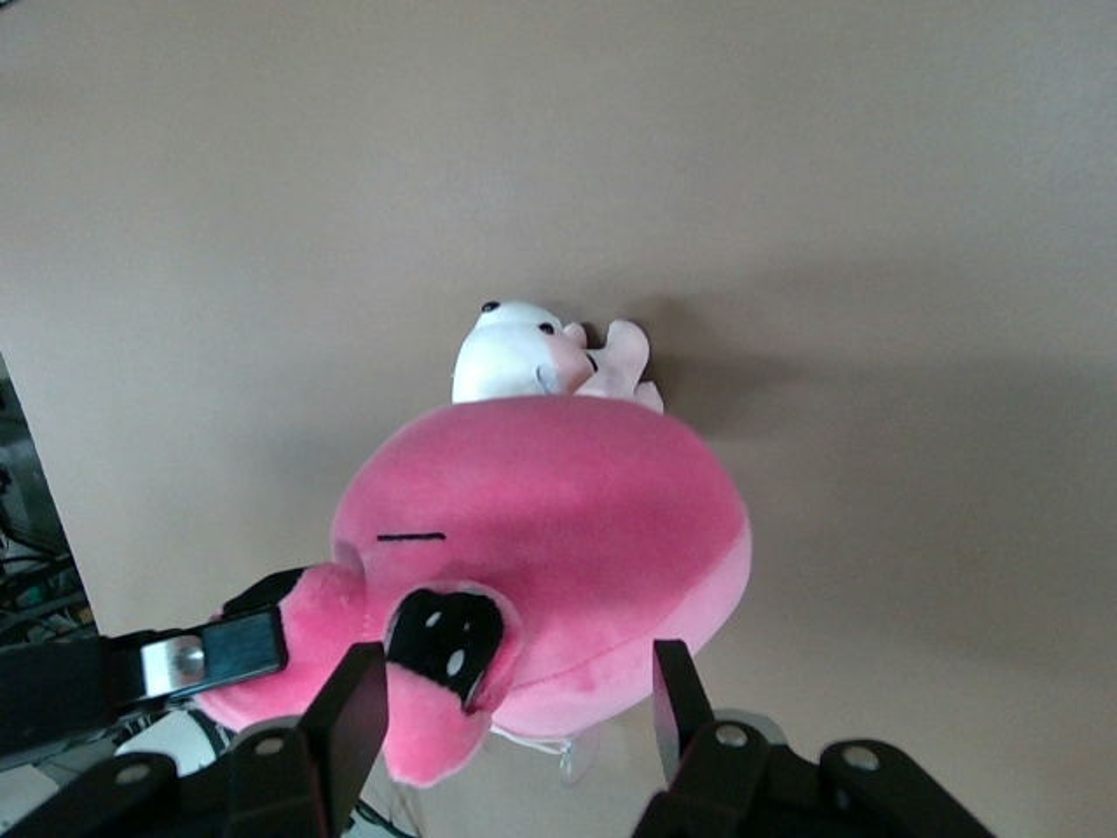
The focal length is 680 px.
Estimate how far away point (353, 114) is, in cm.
65.7
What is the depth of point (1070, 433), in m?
0.43
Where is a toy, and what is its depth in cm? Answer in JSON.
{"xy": [520, 540], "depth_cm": 20.2}
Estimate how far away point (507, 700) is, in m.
0.21
